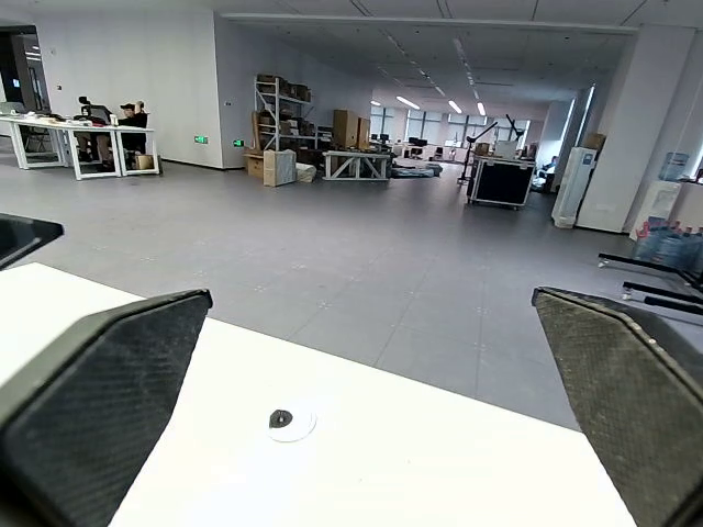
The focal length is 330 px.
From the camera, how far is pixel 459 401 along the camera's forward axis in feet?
1.463

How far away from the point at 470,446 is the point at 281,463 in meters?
0.210

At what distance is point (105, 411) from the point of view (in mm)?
60

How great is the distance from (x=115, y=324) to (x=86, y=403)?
0.015m

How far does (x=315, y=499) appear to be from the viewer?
0.314 metres

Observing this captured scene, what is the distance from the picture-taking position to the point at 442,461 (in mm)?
361

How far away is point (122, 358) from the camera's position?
6.4 centimetres

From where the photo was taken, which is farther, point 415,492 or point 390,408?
point 390,408

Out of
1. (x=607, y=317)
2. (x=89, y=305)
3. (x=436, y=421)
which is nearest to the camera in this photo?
(x=607, y=317)

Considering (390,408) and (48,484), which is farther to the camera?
(390,408)

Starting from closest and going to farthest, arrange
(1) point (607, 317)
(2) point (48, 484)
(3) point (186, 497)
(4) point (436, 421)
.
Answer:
(2) point (48, 484) < (1) point (607, 317) < (3) point (186, 497) < (4) point (436, 421)

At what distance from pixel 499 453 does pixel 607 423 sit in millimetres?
363

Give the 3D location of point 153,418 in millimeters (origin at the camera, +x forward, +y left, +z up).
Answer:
(72, 45, -30)

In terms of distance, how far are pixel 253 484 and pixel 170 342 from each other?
0.309 meters

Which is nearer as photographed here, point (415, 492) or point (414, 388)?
point (415, 492)

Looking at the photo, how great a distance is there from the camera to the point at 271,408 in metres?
0.406

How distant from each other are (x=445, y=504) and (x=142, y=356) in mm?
343

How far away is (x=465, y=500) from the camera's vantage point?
1.065 ft

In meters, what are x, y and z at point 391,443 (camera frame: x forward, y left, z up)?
(0.377, -0.031, -0.184)

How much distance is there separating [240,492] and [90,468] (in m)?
0.315

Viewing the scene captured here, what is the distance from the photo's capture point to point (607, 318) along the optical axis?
2.79 inches

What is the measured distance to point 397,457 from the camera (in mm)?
362

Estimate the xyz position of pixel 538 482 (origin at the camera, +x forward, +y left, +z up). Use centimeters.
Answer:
(34.9, -18.2, -21.2)
